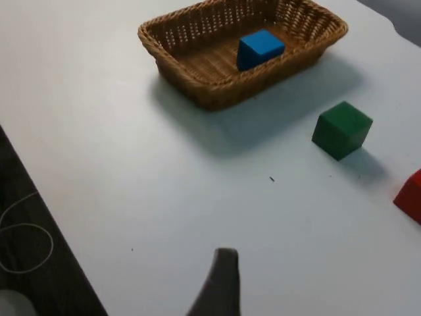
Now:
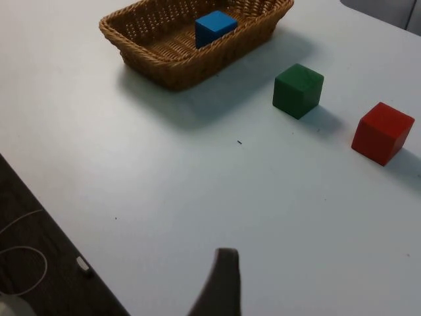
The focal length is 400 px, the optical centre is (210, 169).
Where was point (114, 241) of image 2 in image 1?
[129, 278]
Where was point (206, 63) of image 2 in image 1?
[246, 86]
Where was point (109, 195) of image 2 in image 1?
[129, 223]
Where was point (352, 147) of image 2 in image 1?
[394, 203]
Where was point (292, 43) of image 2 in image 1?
[339, 70]
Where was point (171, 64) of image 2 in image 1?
[210, 87]
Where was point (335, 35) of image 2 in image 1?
[385, 68]
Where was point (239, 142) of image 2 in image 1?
[272, 179]
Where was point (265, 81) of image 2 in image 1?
[307, 112]
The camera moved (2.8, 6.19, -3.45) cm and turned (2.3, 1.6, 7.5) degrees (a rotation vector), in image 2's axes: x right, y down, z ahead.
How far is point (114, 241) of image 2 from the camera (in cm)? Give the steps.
In image 1: (129, 278)
Lens distortion: small
Corrected for the turn = (129, 278) rotated by (-2.3, -1.6, -7.5) degrees = (133, 307)
Disparity in y = 307 - 241 = 66 px
Pixels from centre = 307 - 169 = 138 px
Depth = (focal length · move down - pixels from centre · move ahead) / disparity = (400 · 6.19 - 138 · (-3.45)) / 66 = (2476 - (-476.1)) / 66 = 2952.1 / 66 = 44.7 cm
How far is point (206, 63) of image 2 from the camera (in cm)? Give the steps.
In image 1: (246, 86)
Lens distortion: small
Corrected for the turn = (246, 86) rotated by (-2.3, -1.6, -7.5) degrees = (225, 99)
Disparity in y = 99 - 63 = 36 px
Pixels from centre = 99 - 169 = -70 px
Depth = (focal length · move down - pixels from centre · move ahead) / disparity = (400 · 6.19 - (-70) · (-3.45)) / 36 = (2476 - 241.5) / 36 = 2234.5 / 36 = 62.1 cm
